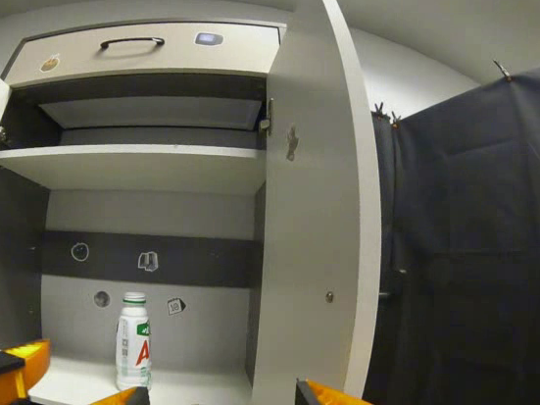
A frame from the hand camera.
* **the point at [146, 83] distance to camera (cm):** 49.7
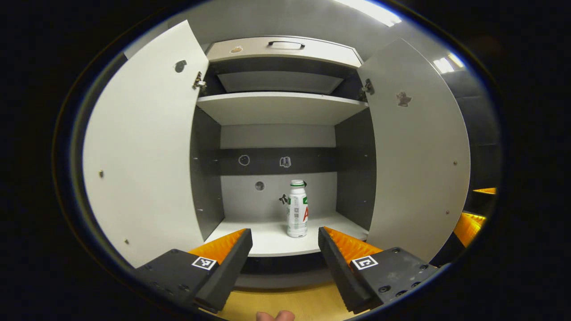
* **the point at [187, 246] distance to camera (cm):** 19.8
